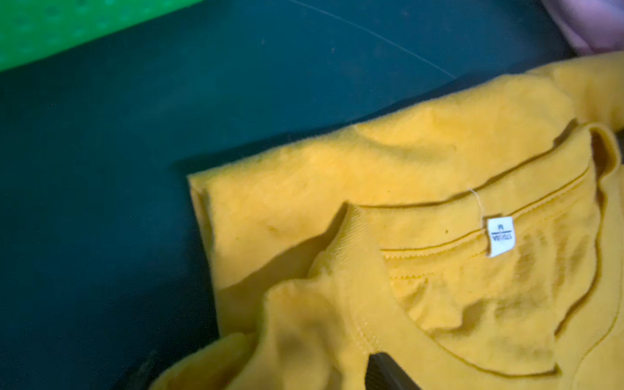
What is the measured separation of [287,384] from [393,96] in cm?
11.9

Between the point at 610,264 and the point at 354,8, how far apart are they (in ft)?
0.614

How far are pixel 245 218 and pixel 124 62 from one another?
6.8 cm

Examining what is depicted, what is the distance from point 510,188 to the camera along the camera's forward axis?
0.539 feet

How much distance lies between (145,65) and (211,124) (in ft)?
0.101

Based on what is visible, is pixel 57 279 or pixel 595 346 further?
pixel 595 346

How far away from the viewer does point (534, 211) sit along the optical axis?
0.169m

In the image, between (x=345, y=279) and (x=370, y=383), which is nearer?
(x=370, y=383)

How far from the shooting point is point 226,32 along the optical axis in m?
0.110

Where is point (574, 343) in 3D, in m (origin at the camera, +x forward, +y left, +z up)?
(0.172, -0.128, -0.068)

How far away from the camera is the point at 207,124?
0.344 feet

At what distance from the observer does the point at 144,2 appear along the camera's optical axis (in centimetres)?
8.3

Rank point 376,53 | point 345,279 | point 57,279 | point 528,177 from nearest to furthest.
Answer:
point 57,279 < point 345,279 < point 376,53 < point 528,177

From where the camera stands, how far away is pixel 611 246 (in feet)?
0.619

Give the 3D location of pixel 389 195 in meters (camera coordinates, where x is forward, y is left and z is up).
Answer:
(0.134, -0.032, 0.000)

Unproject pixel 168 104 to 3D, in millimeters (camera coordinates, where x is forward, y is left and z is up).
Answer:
(99, 53, 31)

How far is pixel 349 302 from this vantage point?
0.115 meters

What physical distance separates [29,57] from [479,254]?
0.191 m

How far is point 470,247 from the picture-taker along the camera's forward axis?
0.150 m

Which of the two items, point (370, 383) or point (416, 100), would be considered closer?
point (370, 383)

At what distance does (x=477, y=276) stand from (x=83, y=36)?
0.599 ft

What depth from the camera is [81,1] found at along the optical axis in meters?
0.069

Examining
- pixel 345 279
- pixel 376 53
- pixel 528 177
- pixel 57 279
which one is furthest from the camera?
pixel 528 177
